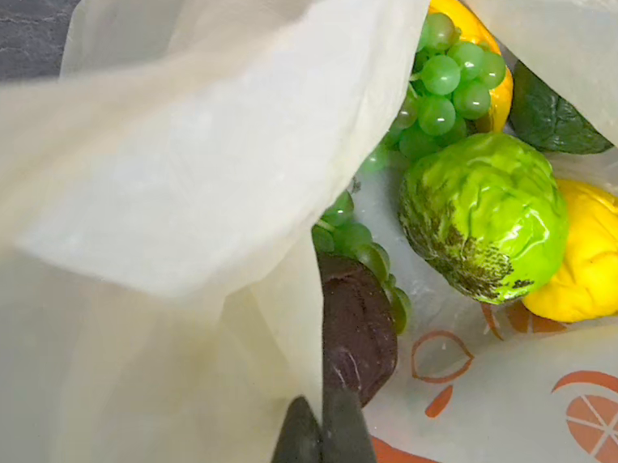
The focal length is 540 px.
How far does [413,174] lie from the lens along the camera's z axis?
9.65 inches

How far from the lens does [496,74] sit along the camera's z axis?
245 millimetres

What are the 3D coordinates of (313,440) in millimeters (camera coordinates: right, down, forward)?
(1, 27, 85)

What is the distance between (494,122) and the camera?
25.3 cm

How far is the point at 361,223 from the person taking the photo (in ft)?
0.87

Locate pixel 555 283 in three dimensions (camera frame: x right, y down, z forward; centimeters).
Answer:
(10.8, 1.9, 24.2)

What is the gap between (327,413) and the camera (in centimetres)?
8.9

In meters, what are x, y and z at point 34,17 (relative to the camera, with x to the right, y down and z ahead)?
(-0.124, -0.092, 0.238)

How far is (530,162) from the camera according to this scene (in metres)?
0.23

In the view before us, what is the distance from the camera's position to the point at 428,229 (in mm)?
240

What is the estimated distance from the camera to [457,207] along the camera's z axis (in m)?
0.23

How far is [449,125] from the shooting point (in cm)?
25.1
